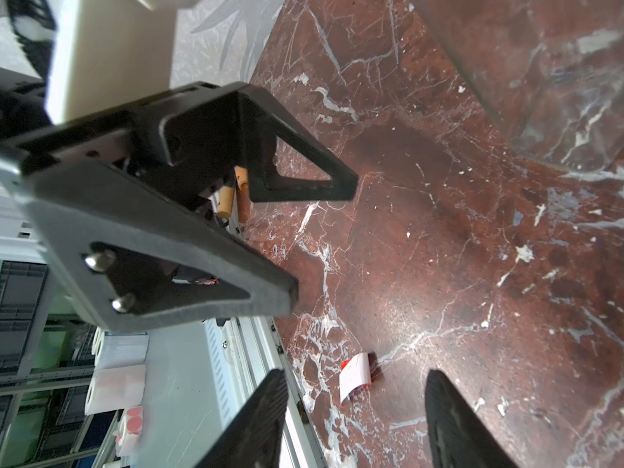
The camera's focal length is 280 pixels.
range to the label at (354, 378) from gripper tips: 0.146 m
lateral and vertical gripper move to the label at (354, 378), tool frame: left: 0.001 m; down: 0.118 m
